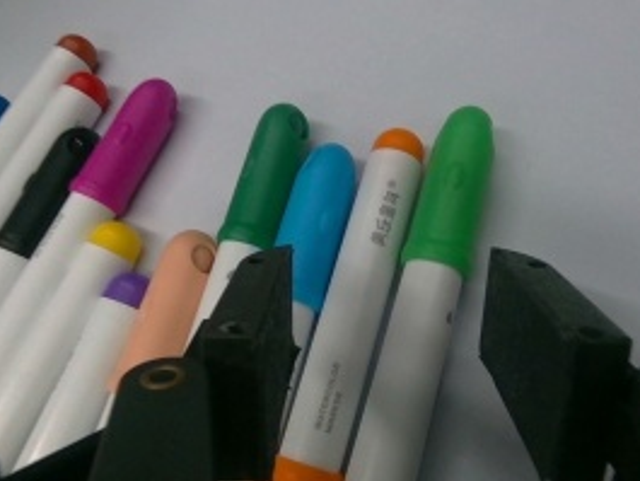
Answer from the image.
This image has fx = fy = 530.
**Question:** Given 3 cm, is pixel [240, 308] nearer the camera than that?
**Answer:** No.

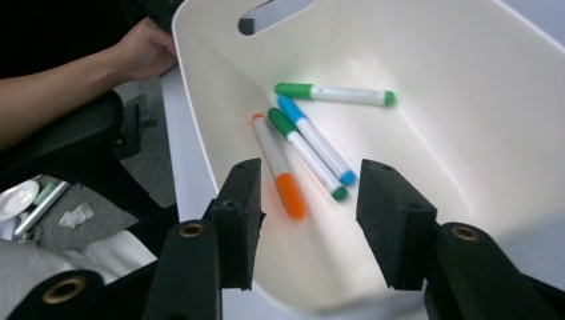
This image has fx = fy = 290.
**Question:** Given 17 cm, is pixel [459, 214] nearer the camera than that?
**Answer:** No.

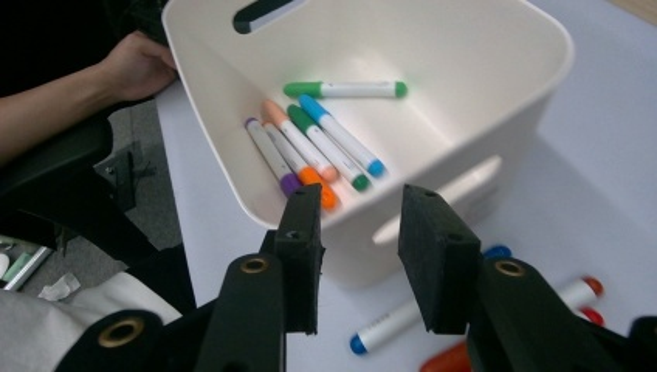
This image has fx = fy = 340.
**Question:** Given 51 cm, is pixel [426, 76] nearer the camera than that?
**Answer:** Yes.

